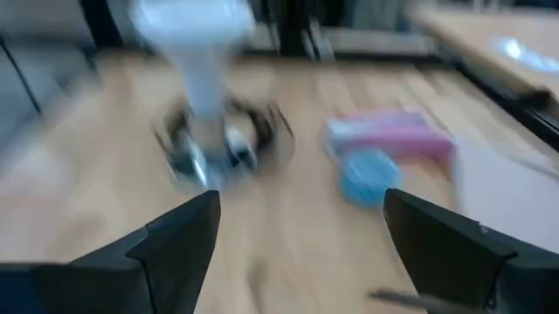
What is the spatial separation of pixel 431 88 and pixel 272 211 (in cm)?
41.9

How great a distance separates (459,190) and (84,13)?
2.135 ft

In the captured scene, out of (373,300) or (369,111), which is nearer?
(373,300)

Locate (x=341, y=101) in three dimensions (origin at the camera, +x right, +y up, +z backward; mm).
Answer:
(108, 98, -499)

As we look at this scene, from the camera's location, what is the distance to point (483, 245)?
0.202 ft

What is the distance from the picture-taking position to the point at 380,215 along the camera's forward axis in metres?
0.31

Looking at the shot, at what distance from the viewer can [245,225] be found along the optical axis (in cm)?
28.7

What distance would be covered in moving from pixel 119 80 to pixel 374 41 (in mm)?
552

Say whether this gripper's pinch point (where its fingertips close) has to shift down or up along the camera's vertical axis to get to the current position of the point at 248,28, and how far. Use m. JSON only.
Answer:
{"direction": "up", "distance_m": 0.117}

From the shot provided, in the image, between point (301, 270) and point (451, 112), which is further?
point (451, 112)

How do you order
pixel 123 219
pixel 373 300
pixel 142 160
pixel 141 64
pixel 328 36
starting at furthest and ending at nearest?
pixel 328 36 > pixel 141 64 > pixel 142 160 > pixel 123 219 > pixel 373 300

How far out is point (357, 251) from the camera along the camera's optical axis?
0.27 metres

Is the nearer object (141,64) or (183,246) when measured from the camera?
(183,246)

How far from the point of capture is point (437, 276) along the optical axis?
0.254ft

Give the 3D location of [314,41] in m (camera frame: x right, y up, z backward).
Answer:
(0.071, 0.240, -0.586)

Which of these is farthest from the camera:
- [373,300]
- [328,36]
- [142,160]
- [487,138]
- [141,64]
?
[328,36]

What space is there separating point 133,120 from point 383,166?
34.8cm

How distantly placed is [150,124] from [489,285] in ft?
1.39

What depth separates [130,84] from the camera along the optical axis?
49.6cm

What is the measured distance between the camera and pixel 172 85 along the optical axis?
50.5 cm

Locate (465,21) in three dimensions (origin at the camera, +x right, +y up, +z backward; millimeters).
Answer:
(503, 370, -764)

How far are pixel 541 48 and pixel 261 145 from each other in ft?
2.19

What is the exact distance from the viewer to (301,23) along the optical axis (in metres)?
0.55

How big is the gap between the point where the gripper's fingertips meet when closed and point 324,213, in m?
0.20

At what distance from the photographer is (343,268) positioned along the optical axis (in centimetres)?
25.8

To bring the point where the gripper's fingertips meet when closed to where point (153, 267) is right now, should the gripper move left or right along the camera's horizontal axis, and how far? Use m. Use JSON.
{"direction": "left", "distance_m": 0.038}

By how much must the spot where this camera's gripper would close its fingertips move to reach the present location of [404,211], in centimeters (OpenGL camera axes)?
(3.0, 0.1, 1.7)
